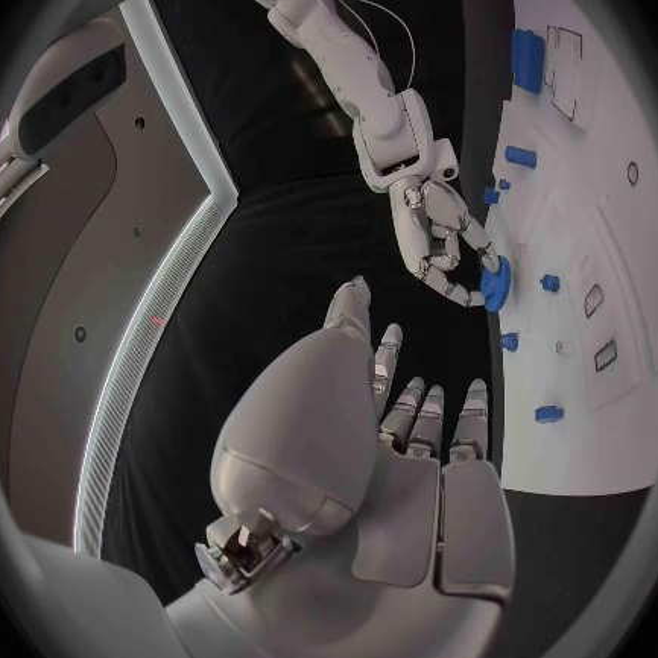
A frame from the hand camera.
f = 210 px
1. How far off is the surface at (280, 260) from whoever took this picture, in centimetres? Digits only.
83.0
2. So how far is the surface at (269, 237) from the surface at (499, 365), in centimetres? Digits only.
96.2
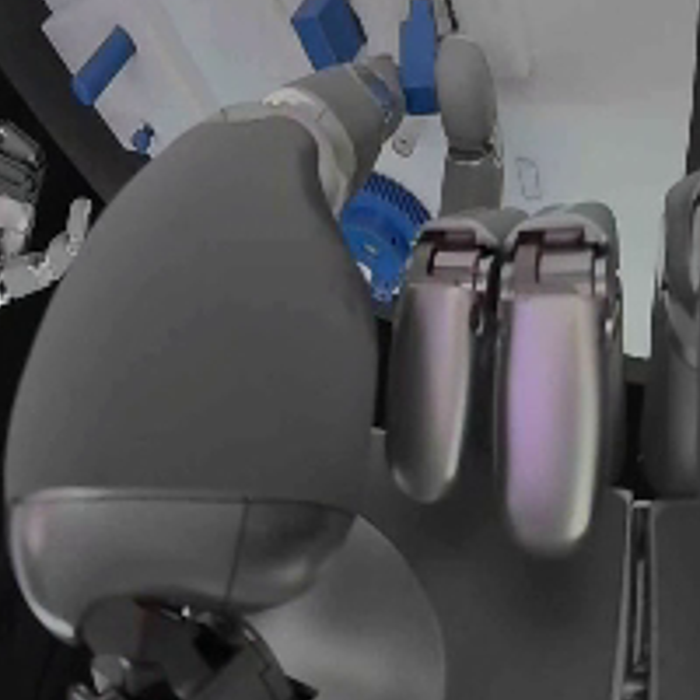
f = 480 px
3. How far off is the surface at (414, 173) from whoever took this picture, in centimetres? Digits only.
20.5
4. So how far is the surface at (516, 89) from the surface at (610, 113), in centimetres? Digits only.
3.2
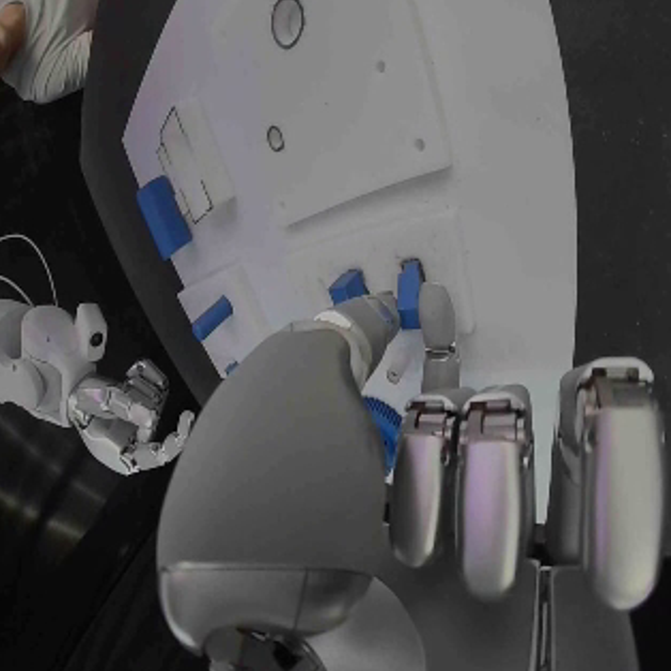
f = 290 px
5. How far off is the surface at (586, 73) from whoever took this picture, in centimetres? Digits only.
6.4
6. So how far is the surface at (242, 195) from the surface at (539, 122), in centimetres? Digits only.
18.1
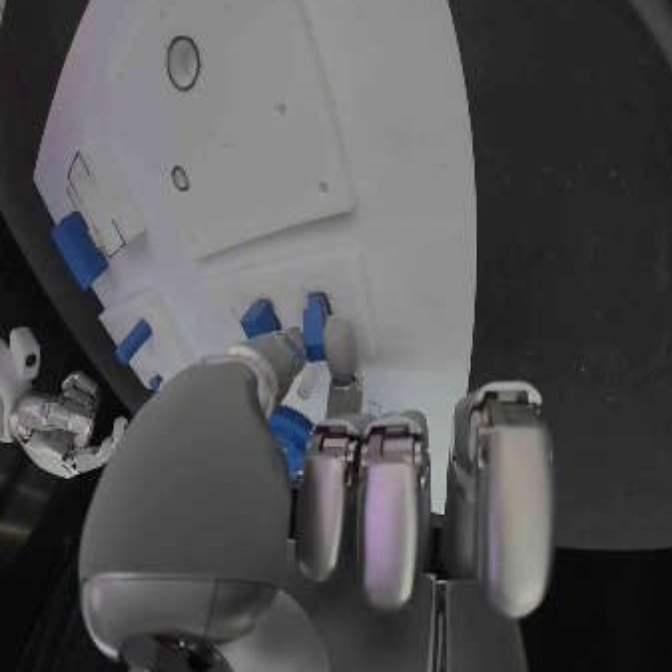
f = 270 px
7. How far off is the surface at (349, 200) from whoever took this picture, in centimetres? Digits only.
10.9
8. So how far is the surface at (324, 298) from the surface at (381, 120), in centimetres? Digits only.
7.1
